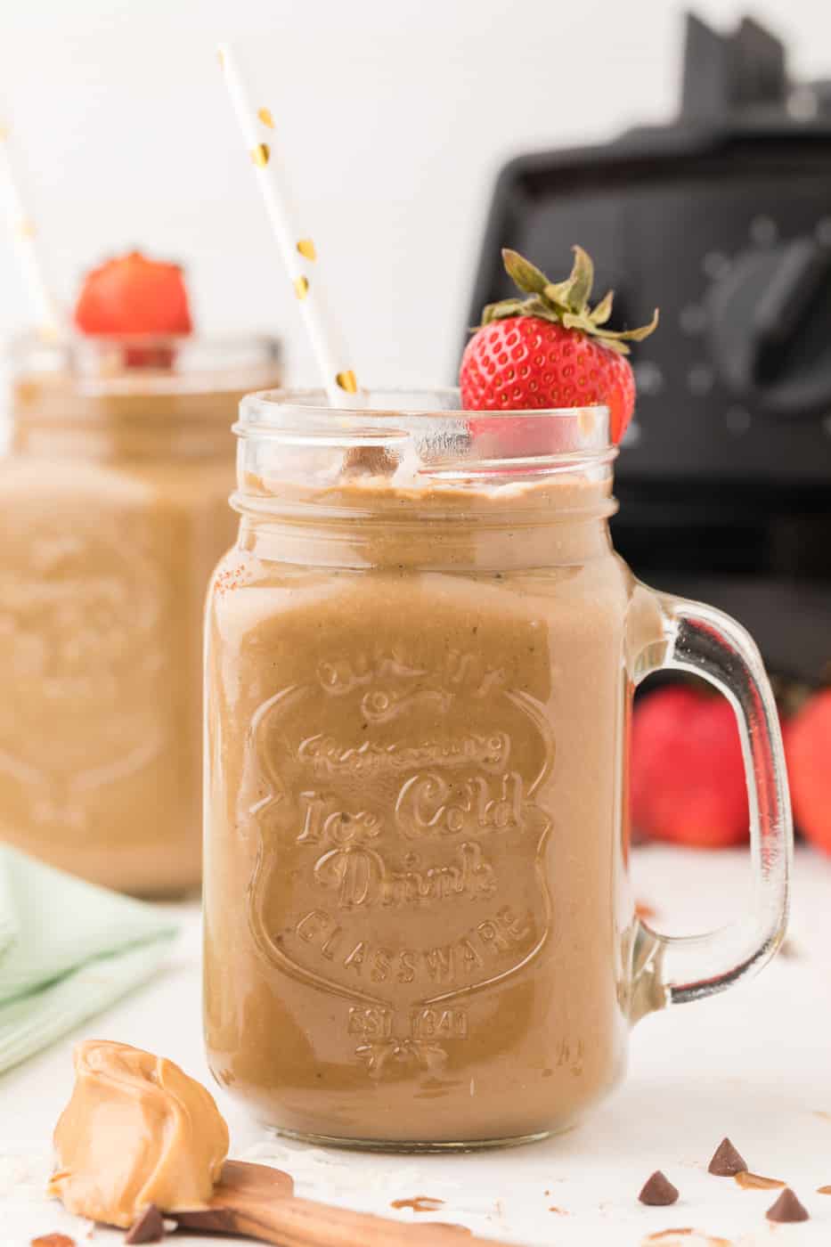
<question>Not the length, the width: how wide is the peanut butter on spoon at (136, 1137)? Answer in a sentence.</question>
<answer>I'd say 2.9 cm.</answer>
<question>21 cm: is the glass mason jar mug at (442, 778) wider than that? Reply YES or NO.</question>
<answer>NO.</answer>
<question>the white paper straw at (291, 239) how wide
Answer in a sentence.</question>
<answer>It measures about 0.5 cm.</answer>
